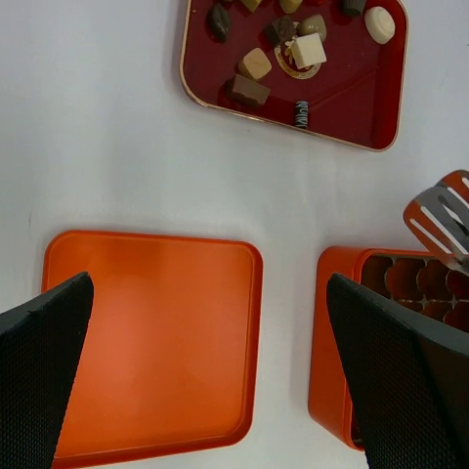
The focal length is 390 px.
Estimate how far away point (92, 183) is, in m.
0.305
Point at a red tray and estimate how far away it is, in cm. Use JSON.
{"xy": [352, 95], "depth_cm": 39.9}
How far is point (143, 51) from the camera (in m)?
0.318
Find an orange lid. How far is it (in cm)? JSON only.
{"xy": [165, 376], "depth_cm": 32.9}
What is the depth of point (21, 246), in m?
0.286
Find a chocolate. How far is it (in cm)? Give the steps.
Position in the image: (243, 90)
Edge pixels: (228, 83), (266, 100)
Size in the image = sqrt((266 - 228)^2 + (100 - 83)^2) = 42 px
Actual size: about 3.6 cm
Depth = focal length * actual size / size in the image = 390 * 3.6 / 42 = 33.4 cm
